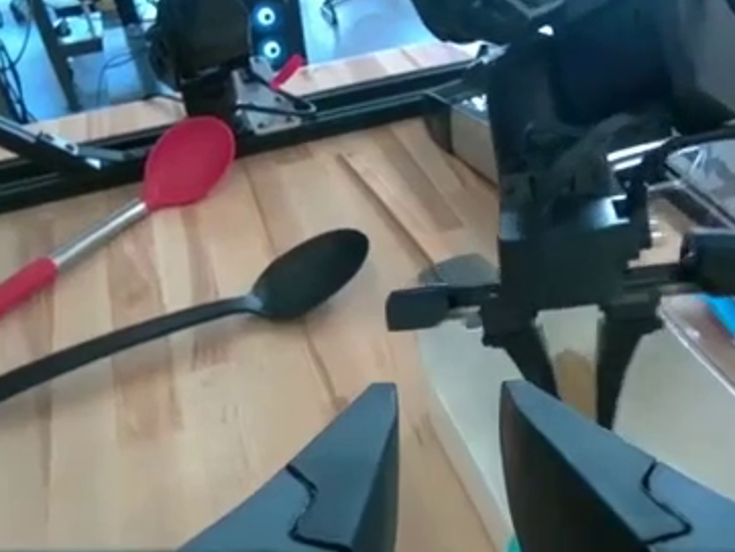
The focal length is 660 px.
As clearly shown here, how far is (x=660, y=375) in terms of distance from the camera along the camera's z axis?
382 mm

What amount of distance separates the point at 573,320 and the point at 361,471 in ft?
1.274

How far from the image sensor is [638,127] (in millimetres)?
277

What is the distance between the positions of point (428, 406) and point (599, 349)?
15.7cm

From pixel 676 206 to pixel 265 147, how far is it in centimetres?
41.1

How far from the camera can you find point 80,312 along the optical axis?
0.544 m

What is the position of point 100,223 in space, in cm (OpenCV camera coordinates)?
(-24.3, -4.8, 61.8)

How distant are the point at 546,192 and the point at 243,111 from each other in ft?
1.563

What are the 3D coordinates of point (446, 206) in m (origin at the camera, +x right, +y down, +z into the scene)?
(0.073, -0.063, 0.611)

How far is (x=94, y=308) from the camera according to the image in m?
0.545

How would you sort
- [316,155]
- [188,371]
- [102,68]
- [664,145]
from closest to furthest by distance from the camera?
[664,145] < [188,371] < [316,155] < [102,68]

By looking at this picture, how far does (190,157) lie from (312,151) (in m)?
0.127

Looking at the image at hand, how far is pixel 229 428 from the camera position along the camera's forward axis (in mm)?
443

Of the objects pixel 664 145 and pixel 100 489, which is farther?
pixel 100 489

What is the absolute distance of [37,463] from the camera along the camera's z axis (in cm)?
43.5

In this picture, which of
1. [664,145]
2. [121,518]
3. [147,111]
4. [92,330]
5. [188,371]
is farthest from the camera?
[147,111]

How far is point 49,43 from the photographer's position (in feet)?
8.393

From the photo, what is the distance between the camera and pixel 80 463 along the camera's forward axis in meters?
0.432

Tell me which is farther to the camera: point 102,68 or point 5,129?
point 102,68

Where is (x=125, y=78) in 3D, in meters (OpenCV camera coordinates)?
(-0.915, -0.746, 2.575)

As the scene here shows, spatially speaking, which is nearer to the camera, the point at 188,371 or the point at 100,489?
the point at 100,489

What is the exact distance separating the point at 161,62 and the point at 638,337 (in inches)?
20.75

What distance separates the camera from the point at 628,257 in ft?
0.873
